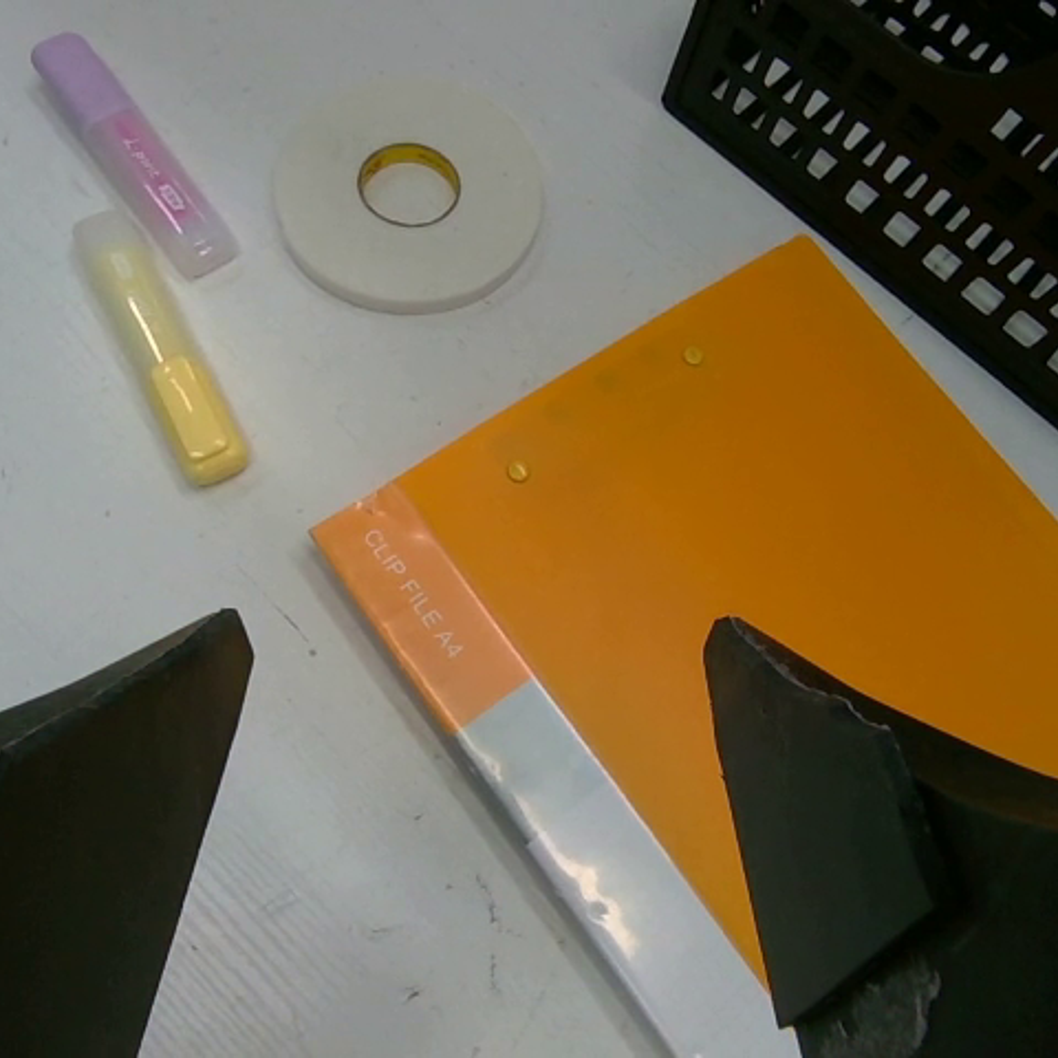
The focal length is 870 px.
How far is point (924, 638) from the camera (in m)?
0.319
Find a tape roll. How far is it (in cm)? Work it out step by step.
Position in the image: (446, 263)
Opposite edges: (276, 196), (541, 196)
Size in pixels = 541 − 276 = 265 px
Real size ≈ 10.8 cm
Depth = focal length × real size / size in pixels = 870 × 10.8 / 265 = 35.5 cm
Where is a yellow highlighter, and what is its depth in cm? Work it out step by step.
Position in the image: (206, 439)
Opposite edges: (132, 360), (188, 333)
Size in pixels = √((188 − 132)² + (360 − 333)²) = 62 px
Real size ≈ 2.2 cm
Depth = focal length × real size / size in pixels = 870 × 2.2 / 62 = 30.9 cm
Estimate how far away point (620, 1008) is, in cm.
27.6
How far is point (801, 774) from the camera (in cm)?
10.5
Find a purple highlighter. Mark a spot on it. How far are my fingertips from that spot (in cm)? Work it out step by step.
Where the fingertips would meet: pixel (475, 638), depth ≈ 14.9 cm
Purple highlighter: pixel (93, 100), depth ≈ 33.8 cm
Ahead = object depth − fingertip depth = 33.8 − 14.9 = 18.9 cm
Right of the fingertips ≈ -15.9 cm
Down from the fingertips ≈ -19.1 cm
Total distance = √(ahead² + right² + down²) = √(18.9² + (-15.9)² + (-19.1)²) = 31.2 cm
